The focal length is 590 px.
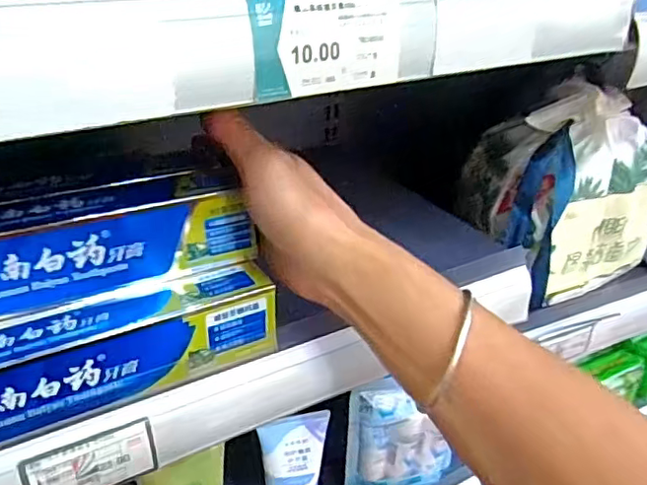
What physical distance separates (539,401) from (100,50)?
230 mm

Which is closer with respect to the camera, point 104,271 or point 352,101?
point 104,271

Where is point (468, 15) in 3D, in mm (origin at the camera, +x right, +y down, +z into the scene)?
(66, -104, 271)

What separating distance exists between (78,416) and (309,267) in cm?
13.7

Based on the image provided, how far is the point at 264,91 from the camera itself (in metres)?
0.23

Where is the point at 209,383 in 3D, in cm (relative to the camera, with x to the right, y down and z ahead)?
(-6.3, 7.8, 32.2)

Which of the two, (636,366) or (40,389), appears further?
(636,366)

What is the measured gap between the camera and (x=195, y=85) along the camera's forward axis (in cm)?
21.6

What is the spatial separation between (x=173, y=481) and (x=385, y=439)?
0.19 m

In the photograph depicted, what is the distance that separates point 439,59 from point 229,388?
0.21 meters

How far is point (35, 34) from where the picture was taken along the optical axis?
18.5 centimetres

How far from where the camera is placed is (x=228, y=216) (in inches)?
12.78

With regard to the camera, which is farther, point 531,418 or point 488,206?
point 488,206

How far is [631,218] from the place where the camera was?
0.50 metres

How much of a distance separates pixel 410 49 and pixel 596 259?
13.19 inches

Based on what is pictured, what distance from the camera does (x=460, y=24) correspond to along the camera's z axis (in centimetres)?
27.1

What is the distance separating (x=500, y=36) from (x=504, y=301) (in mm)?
217

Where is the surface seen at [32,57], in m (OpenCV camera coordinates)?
(-0.095, -0.060, 0.187)

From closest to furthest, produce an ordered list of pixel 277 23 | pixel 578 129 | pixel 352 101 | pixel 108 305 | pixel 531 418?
pixel 277 23, pixel 531 418, pixel 108 305, pixel 578 129, pixel 352 101

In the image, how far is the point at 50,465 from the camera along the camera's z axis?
0.28 meters

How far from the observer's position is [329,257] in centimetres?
28.9

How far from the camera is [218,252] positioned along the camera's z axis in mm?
330

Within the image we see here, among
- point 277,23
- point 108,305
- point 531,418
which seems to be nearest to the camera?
point 277,23
